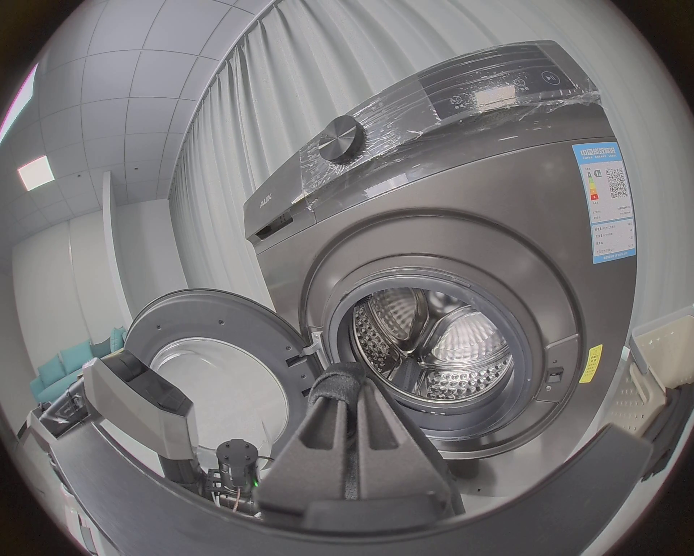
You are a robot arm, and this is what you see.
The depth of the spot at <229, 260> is 156.9cm.
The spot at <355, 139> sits 18.0cm from the camera.
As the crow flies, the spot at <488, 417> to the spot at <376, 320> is 45.9cm.
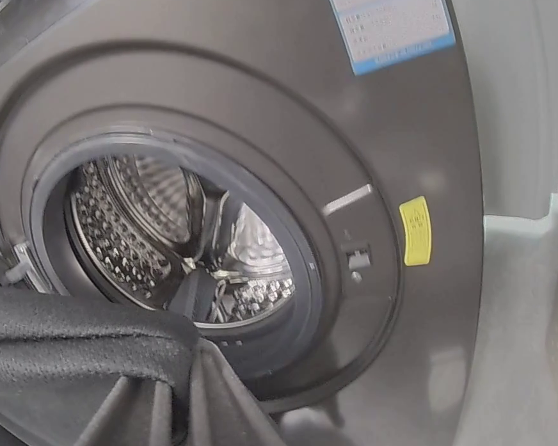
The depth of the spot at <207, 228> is 64.2cm.
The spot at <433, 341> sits 31.7cm from the camera.
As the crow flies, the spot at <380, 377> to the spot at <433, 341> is 7.2cm.
